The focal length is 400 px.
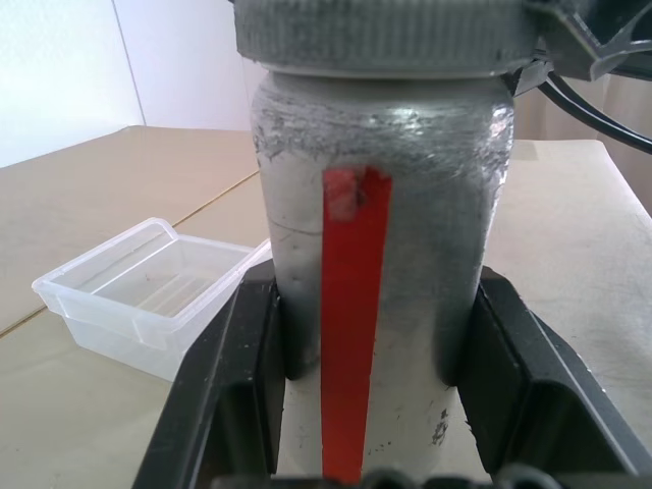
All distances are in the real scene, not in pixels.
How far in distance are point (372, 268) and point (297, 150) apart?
0.021 metres

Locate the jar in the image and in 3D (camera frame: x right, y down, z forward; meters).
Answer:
(408, 203), at (0.012, -0.006, 0.059)

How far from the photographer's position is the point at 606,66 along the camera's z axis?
2.37 inches

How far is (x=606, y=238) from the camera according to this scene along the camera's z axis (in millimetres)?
306

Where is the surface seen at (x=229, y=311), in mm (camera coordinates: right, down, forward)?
(-18, 12, 74)

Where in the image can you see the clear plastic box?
[154, 291]

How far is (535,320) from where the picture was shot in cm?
7.0

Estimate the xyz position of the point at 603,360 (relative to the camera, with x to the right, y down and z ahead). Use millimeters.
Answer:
(139, 57, 199)

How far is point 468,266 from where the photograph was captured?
0.067 m

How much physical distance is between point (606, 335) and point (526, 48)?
21.3cm

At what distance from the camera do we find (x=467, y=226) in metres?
0.063

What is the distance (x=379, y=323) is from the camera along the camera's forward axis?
0.067 meters

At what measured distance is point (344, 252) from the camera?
6.2cm

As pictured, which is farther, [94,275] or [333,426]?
[94,275]

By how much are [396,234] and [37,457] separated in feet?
0.618

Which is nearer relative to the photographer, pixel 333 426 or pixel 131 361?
pixel 333 426

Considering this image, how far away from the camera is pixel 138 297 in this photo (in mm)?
251

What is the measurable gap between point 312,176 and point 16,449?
19.3 cm

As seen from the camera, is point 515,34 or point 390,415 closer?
point 515,34
